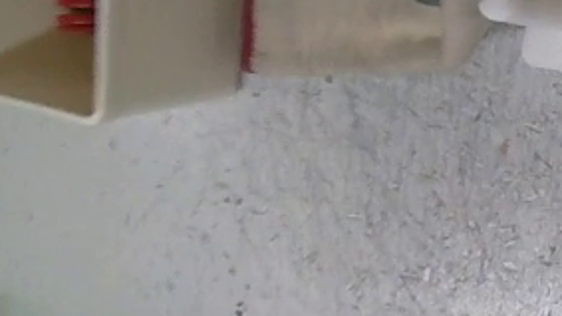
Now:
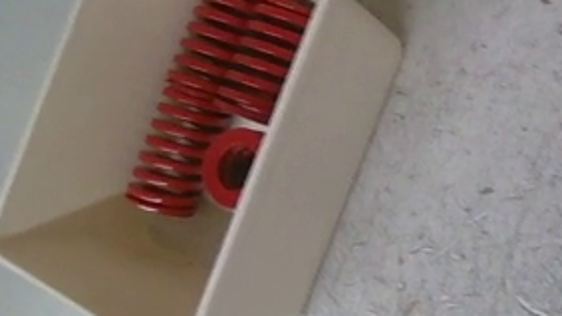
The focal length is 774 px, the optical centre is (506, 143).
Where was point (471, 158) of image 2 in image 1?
out of view
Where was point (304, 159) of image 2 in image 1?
out of view
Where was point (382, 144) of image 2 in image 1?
out of view
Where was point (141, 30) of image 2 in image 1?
out of view
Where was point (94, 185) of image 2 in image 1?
[29, 18]
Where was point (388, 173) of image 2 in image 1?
out of view
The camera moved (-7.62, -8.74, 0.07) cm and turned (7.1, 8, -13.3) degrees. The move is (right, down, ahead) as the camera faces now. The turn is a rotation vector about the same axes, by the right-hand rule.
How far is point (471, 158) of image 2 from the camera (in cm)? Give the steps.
Same point in image 1: out of view, so can't triangulate
Depth by eye ≈ 30.7 cm
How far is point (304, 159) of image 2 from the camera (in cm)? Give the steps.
Same point in image 1: out of view, so can't triangulate
Depth by eye ≈ 27.8 cm
